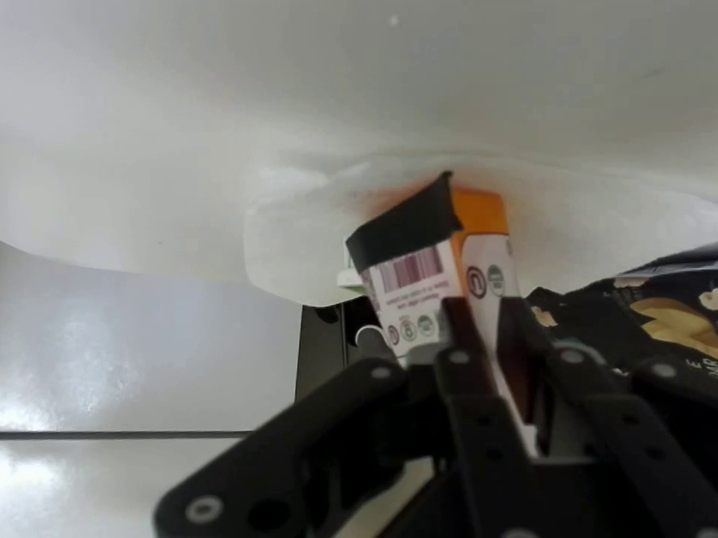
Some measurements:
Distance of the towel @ x=289, y=246 from the lens?
a. 50.2 inches
b. 24.5 inches
c. 12.0 inches
c. 12.0 inches
Tell me how far into the scene the spot at x=504, y=373 sits, measured from the camera.
a. 12.3 inches
b. 6.2 inches
b. 6.2 inches
how far away is the towel @ x=289, y=246 from the packet @ x=415, y=285
a. 8.8 inches
b. 5.4 inches
b. 5.4 inches
How far is the spot at x=7, y=259 located from the spot at x=259, y=300?
a. 19.3 inches
b. 55.9 inches
c. 32.8 inches
a. 19.3 inches
What's the z-distance of the packet @ x=415, y=285 from the camera?
a. 7.1 inches
b. 4.8 inches
a. 7.1 inches
